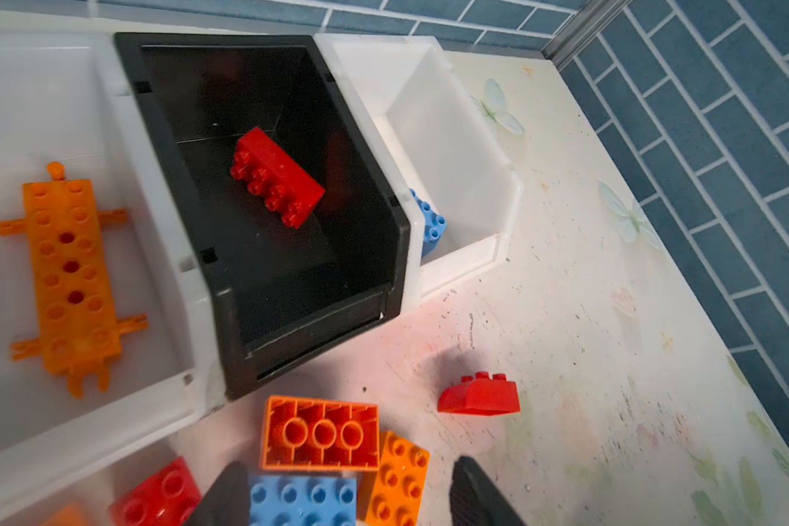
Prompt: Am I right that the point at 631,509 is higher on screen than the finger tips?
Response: No.

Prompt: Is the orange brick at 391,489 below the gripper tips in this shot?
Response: Yes.

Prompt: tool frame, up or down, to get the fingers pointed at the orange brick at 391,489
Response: Down.

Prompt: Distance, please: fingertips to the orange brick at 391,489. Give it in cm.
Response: 15.3 cm.

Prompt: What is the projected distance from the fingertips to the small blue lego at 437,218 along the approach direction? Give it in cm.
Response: 23.0 cm.

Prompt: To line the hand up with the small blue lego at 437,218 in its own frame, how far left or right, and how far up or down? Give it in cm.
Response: Right by 7.2 cm / down by 3.8 cm.

